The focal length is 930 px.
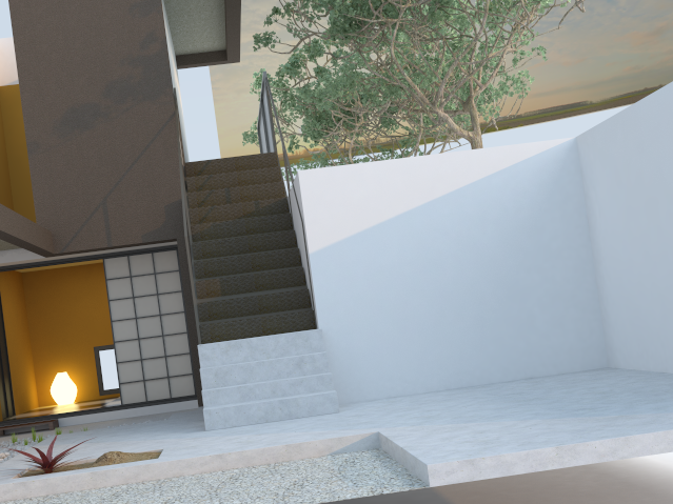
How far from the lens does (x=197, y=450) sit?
6.51 metres

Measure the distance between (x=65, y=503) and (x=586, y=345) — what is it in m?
5.34

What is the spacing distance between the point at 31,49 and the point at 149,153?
181cm

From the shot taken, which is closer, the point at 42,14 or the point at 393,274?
the point at 393,274

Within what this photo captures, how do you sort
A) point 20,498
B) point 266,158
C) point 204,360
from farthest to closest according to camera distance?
point 266,158 > point 204,360 > point 20,498

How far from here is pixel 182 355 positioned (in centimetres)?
1145

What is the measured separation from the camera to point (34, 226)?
969 cm

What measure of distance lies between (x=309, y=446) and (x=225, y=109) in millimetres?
18032

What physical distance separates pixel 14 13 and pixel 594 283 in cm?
716

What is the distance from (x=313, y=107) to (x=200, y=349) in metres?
9.01

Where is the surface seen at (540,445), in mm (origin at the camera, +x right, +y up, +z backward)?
(1071, -1018, -4883)

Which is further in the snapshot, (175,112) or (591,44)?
(591,44)

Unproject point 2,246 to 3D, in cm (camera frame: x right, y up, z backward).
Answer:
(-381, 6, -1048)

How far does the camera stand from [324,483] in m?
5.19

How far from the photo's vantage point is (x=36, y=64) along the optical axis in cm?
1079

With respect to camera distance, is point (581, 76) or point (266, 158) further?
point (581, 76)

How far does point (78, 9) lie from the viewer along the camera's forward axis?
429 inches

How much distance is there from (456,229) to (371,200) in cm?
86

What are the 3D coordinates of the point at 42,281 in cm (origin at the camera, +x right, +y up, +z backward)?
(-447, -45, -1396)

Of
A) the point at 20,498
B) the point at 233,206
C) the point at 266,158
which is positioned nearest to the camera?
the point at 20,498

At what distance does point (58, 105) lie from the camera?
35.3 ft

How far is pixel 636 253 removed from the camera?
8133 millimetres

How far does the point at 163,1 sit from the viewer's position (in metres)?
12.2
